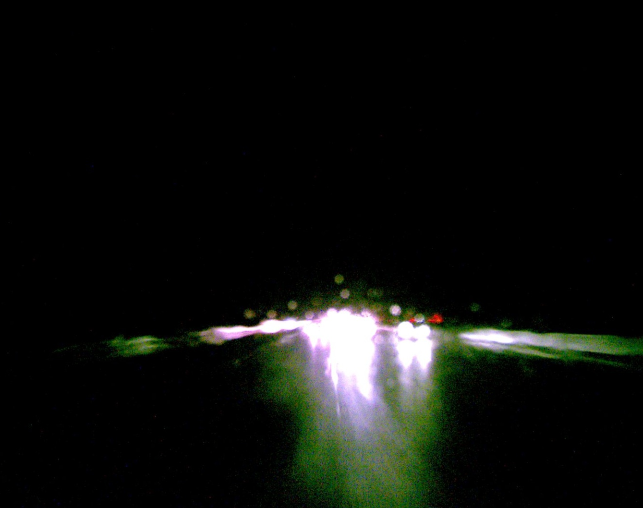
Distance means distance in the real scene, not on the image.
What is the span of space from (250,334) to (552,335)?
25219 mm

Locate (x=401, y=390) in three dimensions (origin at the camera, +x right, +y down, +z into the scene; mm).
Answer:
(1850, 3101, 9721)

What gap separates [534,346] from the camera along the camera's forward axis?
19023mm

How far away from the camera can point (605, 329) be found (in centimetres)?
1507

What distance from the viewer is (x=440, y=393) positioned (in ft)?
30.0

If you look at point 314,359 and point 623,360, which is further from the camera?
point 314,359

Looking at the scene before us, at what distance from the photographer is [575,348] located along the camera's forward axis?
632 inches

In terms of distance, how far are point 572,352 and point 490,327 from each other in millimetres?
9270

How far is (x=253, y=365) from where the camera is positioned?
52.5 feet

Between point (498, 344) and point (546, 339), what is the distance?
4.96 meters

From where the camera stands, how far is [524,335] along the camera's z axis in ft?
66.9

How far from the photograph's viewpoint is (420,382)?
1082 cm

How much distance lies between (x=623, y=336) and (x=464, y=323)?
17056 mm

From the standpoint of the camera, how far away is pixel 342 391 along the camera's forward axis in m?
9.71

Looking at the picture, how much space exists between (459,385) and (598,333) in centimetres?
804

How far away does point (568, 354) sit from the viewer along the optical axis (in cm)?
1620

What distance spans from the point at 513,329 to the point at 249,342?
59.3 feet

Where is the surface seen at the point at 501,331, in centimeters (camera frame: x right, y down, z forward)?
(966, 412, 2321)

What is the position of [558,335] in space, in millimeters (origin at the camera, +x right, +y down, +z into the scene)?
(9617, 3263, 17474)
